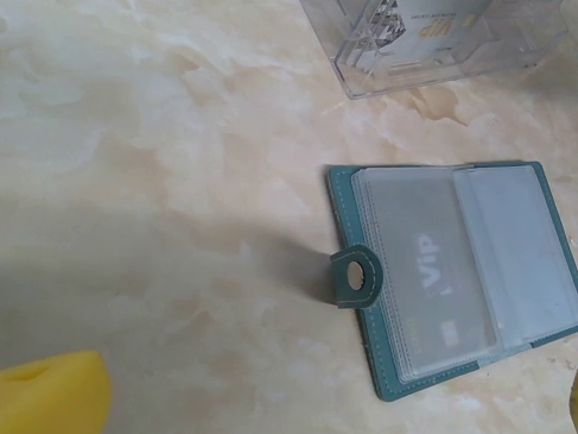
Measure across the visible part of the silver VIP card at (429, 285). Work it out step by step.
Real span ≈ 9.4 cm
Opposite edges: (400, 167), (450, 367)
Span in the image = √((450 − 400)² + (367 − 167)²) = 206 px
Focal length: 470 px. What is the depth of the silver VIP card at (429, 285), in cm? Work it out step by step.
Distance from the camera = focal length × real span ÷ span in the image = 470 × 9.4 ÷ 206 = 21.4 cm
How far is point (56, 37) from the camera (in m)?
0.175
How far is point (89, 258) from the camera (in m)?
0.155
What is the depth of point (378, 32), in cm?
22.4
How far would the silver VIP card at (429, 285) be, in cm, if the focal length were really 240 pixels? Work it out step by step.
Distance from the camera = focal length × real span ÷ span in the image = 240 × 9.4 ÷ 206 = 11.0 cm
